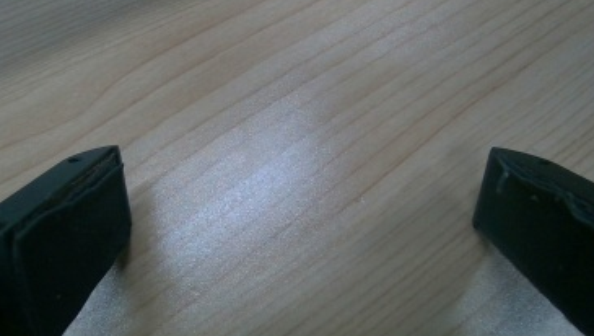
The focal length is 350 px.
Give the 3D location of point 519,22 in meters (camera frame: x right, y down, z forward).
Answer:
(0.084, -0.055, 0.136)

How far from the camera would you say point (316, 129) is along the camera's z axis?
0.113m

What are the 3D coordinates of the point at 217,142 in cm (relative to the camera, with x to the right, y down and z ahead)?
(-2.5, -0.8, 10.9)

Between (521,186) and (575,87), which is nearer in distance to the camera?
(521,186)

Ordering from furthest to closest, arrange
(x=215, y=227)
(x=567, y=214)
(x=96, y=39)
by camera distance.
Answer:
(x=96, y=39) → (x=215, y=227) → (x=567, y=214)

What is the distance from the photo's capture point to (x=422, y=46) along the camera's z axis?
128mm

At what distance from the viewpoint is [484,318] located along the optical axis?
9.6cm

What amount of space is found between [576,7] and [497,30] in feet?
0.118

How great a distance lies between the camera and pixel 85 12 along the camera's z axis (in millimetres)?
124

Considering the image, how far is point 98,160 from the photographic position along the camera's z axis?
0.075 meters

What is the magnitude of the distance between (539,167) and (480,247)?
0.034 metres

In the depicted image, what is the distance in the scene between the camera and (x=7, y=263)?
5.3cm

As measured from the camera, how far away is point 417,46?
0.128 m

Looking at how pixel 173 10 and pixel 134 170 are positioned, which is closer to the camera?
pixel 134 170

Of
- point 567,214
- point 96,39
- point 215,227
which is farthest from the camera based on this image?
point 96,39

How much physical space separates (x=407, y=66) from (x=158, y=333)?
11.3 cm

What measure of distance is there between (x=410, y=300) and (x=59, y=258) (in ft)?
0.273

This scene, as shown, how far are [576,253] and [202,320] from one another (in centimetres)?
8.2

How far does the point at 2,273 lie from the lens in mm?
53

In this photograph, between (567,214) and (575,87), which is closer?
(567,214)

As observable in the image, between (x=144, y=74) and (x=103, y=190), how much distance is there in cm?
5.7

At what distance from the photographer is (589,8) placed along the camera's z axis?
0.140 meters

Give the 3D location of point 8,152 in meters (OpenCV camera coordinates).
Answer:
(-0.088, -0.005, 0.102)
